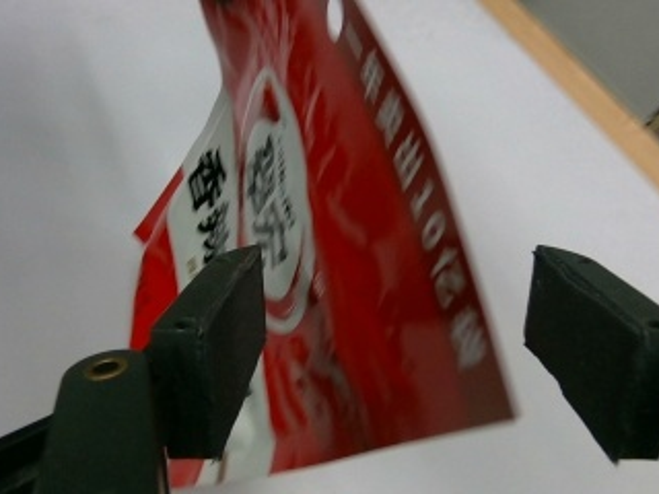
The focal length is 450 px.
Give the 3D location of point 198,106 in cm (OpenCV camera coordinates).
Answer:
(-10.0, -10.9, 35.1)

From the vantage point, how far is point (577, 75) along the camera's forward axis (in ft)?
1.559

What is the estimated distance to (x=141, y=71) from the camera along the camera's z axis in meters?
0.362

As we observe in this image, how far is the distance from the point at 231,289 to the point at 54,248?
0.794 ft

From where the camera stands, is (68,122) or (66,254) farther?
(68,122)

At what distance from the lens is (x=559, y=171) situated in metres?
0.363

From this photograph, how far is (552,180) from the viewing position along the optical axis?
1.173ft

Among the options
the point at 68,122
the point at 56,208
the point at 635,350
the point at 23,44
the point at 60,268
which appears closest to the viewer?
the point at 635,350

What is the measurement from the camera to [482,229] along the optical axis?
32.2cm

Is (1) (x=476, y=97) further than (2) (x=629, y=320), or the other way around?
(1) (x=476, y=97)

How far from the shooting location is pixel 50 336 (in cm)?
24.7

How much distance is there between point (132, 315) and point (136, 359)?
0.208 m

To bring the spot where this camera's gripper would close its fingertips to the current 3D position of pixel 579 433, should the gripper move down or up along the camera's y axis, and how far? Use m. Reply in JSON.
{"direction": "down", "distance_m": 0.103}

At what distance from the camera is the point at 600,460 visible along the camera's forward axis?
0.806 ft

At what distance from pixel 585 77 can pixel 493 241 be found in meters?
0.294

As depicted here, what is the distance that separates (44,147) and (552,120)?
0.409 meters

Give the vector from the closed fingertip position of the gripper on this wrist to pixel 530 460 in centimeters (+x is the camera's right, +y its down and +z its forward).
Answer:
(9.6, 11.3, 13.0)

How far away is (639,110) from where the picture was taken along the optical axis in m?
1.299

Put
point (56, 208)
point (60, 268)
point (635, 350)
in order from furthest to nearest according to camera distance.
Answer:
point (56, 208) → point (60, 268) → point (635, 350)

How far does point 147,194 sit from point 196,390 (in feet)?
0.850

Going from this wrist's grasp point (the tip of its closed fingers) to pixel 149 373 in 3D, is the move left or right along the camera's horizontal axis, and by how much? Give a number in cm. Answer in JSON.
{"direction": "left", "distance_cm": 4.3}

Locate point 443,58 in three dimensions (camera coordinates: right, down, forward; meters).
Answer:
(0.111, -0.183, 0.425)

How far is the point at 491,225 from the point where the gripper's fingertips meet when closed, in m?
0.239

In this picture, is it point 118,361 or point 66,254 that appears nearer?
point 118,361

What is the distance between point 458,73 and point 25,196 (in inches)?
14.25

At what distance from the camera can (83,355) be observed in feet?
0.803

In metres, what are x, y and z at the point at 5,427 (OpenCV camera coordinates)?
(-0.154, 0.086, 0.223)
